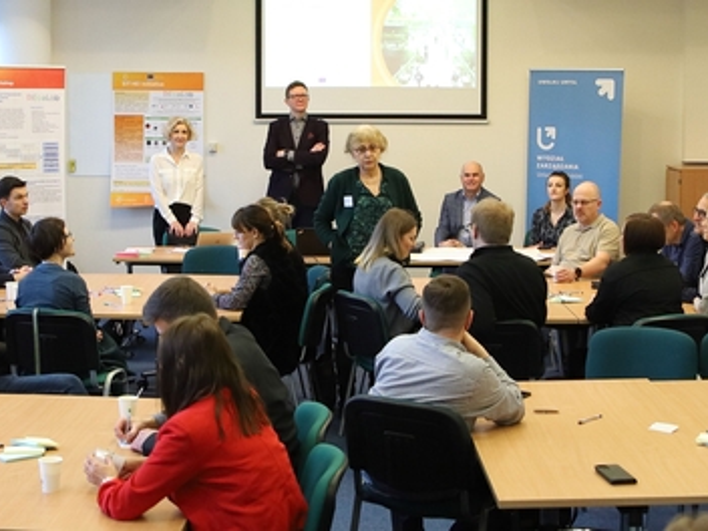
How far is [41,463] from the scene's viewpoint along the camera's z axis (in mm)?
3677

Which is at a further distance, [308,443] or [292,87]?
[292,87]

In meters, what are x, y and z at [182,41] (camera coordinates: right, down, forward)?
(-1.51, -1.97, 12.71)

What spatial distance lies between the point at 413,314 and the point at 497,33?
6382mm

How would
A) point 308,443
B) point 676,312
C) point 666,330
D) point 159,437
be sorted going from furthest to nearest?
point 676,312 → point 666,330 → point 308,443 → point 159,437

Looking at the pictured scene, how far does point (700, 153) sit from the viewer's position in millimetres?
12951

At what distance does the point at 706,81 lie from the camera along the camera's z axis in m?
12.9

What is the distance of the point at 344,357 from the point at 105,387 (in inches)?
79.2

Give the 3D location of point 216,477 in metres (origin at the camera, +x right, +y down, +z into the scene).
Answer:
(-0.34, 0.52, 3.52)

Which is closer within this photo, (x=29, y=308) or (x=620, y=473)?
(x=620, y=473)

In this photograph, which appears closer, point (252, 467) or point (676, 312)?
point (252, 467)

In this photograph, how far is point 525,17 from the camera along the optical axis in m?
12.7

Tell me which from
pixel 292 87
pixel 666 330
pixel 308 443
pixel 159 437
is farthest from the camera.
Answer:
pixel 292 87

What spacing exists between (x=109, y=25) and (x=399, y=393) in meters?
8.81

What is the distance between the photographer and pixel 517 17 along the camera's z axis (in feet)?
41.8

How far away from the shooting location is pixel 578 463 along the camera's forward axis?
4.10 meters

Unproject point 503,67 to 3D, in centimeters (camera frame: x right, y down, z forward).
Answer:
(131, -174, 1278)

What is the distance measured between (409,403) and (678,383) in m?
1.37

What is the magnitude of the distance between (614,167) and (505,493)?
9008 millimetres

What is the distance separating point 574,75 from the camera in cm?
1251

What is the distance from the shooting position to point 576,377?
292 inches

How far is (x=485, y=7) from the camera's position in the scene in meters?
12.7

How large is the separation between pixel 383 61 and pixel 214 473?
9.41 meters
